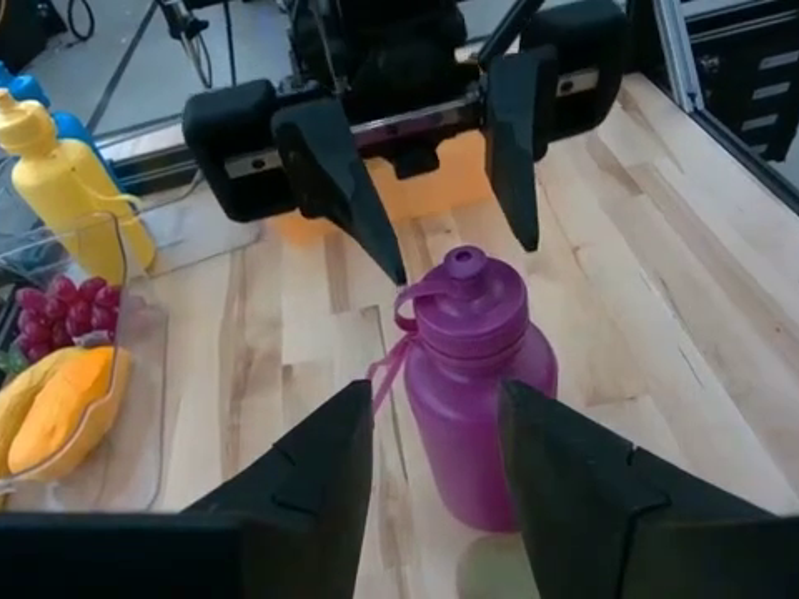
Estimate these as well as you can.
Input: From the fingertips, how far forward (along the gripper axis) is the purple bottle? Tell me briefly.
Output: Estimated 9.3 centimetres.
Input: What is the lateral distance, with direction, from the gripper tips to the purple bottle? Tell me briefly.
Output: That's 2.2 centimetres to the right.
